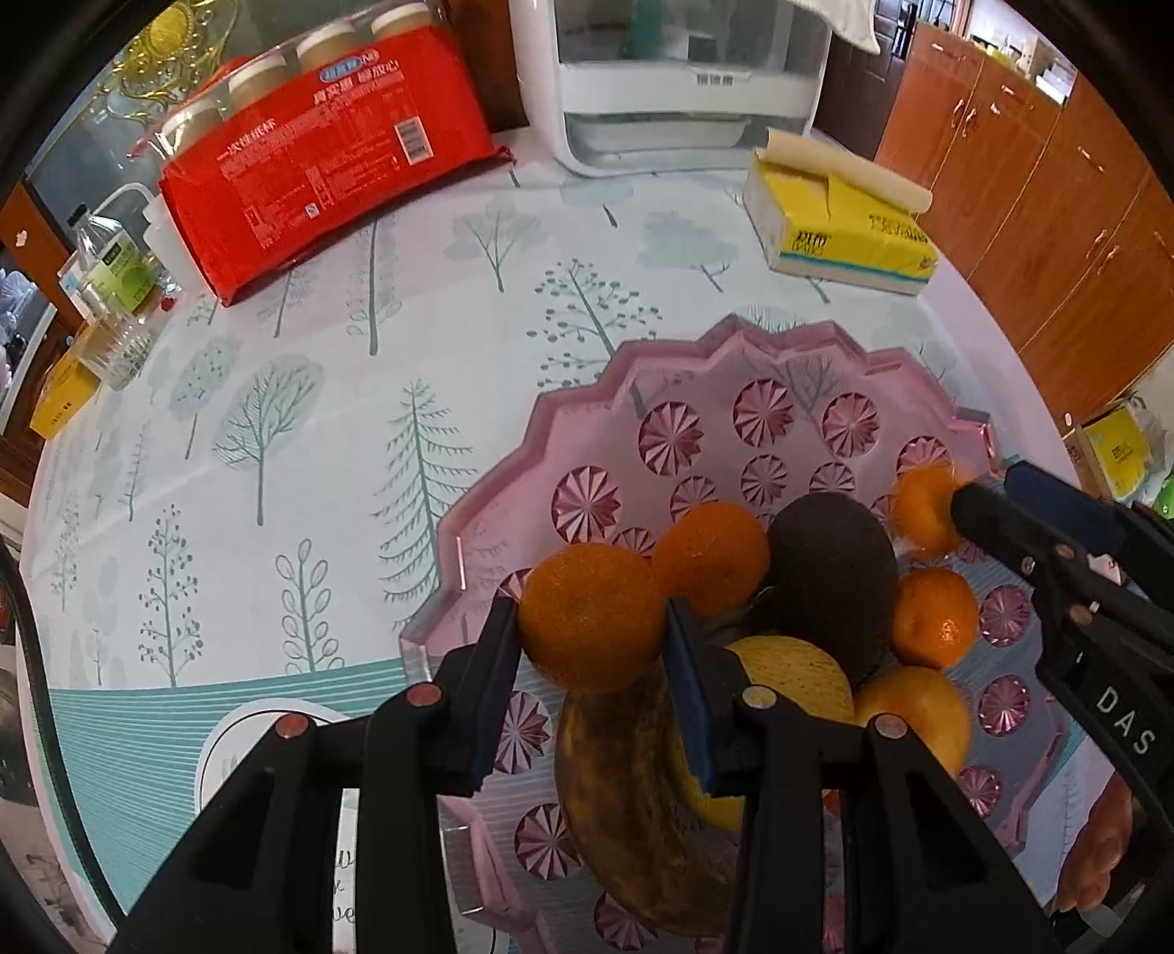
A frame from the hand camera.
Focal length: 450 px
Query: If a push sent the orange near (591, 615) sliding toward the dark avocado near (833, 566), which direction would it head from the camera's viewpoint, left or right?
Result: right
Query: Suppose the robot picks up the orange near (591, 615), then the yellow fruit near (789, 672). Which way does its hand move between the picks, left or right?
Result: right
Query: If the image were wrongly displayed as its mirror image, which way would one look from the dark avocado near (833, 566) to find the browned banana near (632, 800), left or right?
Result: right
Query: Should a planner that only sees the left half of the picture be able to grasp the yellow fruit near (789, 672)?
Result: no
